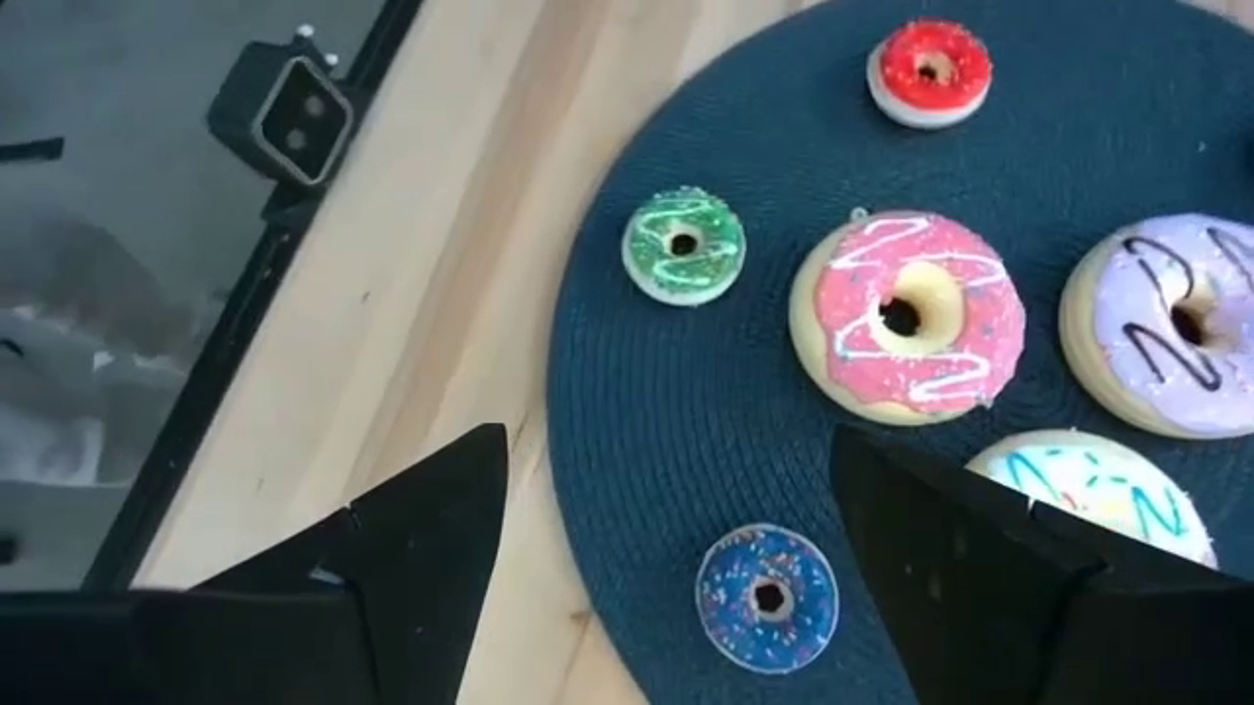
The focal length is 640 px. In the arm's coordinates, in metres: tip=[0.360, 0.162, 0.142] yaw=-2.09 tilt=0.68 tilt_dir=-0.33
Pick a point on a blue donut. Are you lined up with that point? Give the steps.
Blue donut: pixel (767, 592)
Going straight down, the gripper lands at: (706, 510)
Offset right in the picture ≈ 0.021 m
Offset up in the picture ≈ -0.031 m
Picture right, in the arm's axes = (cos(yaw), sin(yaw)) = (cos(-2.09), sin(-2.09)) = (-0.496, -0.868)
Picture up, in the arm's axes = (-sin(yaw), cos(yaw)) = (0.868, -0.496)
Move = offset right * picture right + offset up * picture up = 0.021 * (-0.496, -0.868) + (-0.031) * (0.868, -0.496) = (-0.037, -0.003) m
New position = tip + move = (0.360, 0.162) + (-0.037, -0.003) = (0.323, 0.159) m
Length of the move = sqrt((-0.037)^2 + (-0.003)^2) = 0.037 m
Lined up (within 0.02 m)? 0.037 >= 0.02, so no
